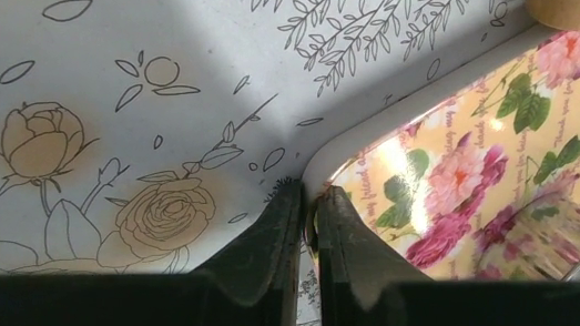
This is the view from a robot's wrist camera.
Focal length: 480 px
On which side of the gripper's jaws does the floral tray at <551, 119> appear in the photo, left or right?
A: left
B: right
B
Does 1 inch of forward motion undershoot the floral tray at <551, 119>, in terms of where the gripper's fingertips end up?
A: Yes
B: No
A
